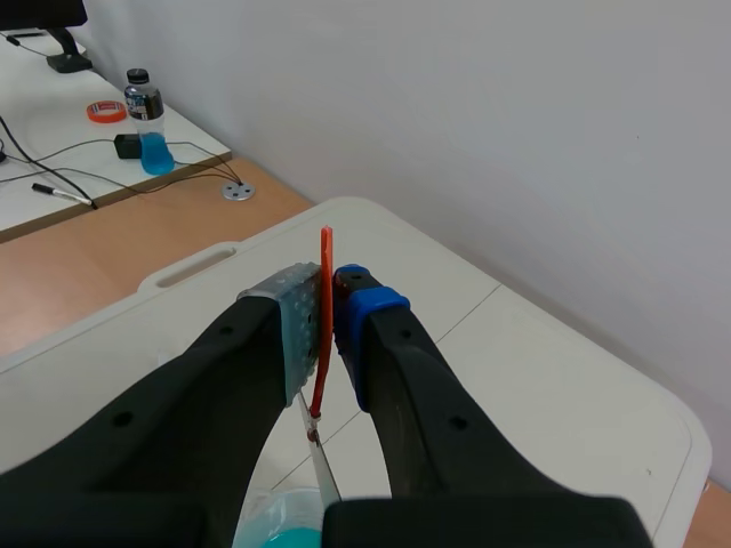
the blue solution seen at [158, 162] actual length: 90 millimeters
line length the bottle seen at [145, 109] to the blue solution seen at [158, 162]: 133 millimeters
